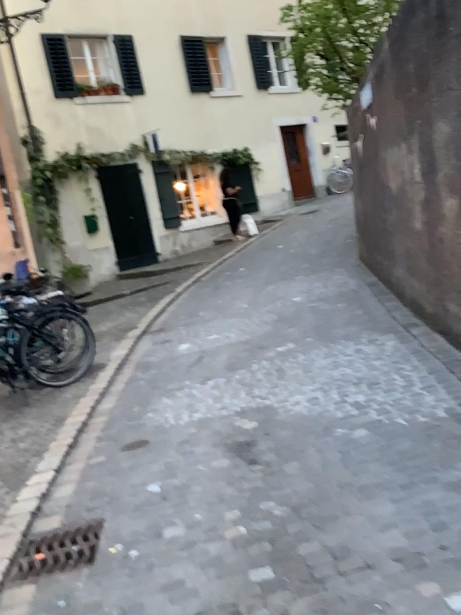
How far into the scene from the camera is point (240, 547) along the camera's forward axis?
319 centimetres

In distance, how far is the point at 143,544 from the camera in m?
3.44

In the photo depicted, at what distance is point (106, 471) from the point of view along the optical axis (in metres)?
4.49

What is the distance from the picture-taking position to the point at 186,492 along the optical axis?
3.90 m

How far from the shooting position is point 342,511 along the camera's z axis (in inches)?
130

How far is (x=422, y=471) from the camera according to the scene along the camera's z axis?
3.51 m

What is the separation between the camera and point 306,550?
120 inches
